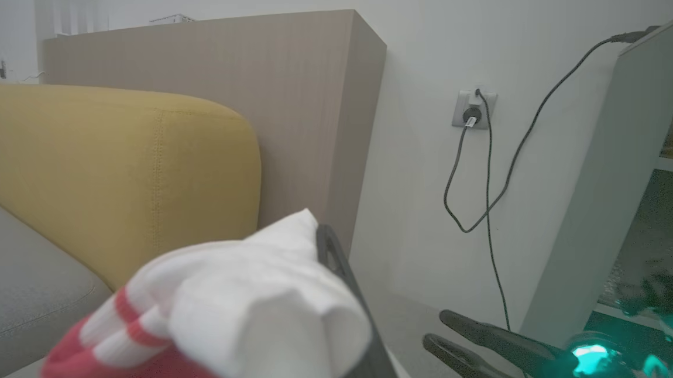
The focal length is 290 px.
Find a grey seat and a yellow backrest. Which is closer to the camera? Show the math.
Grey seat: pixel (20, 291), depth ~ 44.0 cm
Yellow backrest: pixel (121, 167), depth ~ 49.7 cm
Depths: 44.0 < 49.7
Closer: grey seat
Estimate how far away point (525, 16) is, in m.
0.629
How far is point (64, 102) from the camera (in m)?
0.639
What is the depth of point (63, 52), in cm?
107.5
